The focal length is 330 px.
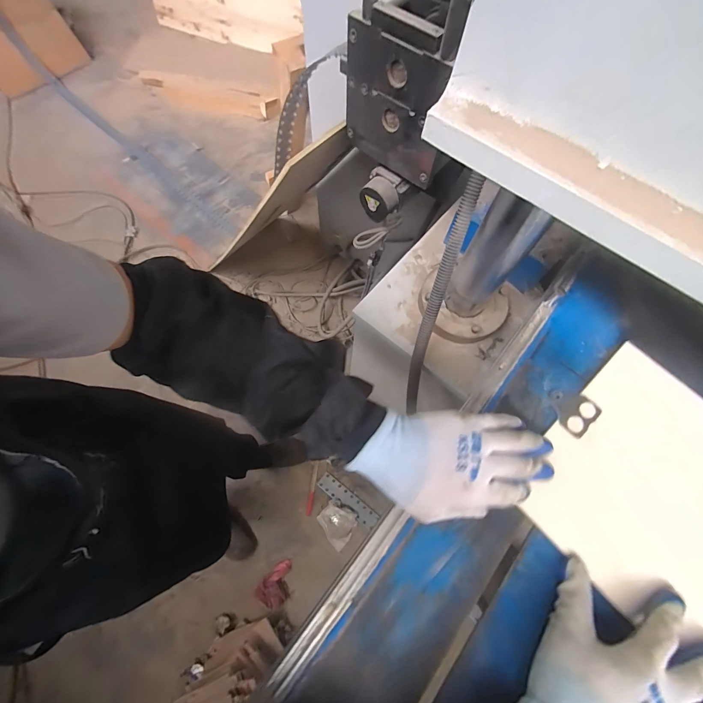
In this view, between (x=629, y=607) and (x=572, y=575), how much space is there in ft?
0.21

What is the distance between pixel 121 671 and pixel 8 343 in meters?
1.45

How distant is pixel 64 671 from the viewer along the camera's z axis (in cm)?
107.0

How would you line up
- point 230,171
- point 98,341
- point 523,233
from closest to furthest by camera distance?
1. point 98,341
2. point 523,233
3. point 230,171

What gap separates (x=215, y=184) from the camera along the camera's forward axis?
73.56 inches

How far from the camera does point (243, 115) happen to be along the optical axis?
83.41 inches

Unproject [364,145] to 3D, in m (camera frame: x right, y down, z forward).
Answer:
(0.023, -0.368, 0.599)

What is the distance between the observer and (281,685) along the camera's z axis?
29.2 cm

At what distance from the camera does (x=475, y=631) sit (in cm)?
31.3

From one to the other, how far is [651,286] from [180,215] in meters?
2.04

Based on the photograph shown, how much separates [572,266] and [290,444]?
113.3cm

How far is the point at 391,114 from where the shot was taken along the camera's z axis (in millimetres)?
523

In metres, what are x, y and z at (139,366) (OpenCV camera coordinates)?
(-0.192, 0.013, 0.303)

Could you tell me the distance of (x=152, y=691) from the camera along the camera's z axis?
1048 millimetres

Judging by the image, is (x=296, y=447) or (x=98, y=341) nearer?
(x=98, y=341)

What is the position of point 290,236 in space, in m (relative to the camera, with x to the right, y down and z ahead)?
(-0.312, -0.595, 1.725)

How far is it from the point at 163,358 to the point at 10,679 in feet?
5.13

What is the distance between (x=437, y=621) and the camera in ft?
1.02

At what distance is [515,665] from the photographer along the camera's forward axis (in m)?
0.29

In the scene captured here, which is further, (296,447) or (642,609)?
(296,447)

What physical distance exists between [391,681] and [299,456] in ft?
3.48

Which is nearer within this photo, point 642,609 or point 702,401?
point 642,609

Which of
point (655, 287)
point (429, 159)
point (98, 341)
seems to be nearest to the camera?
point (98, 341)
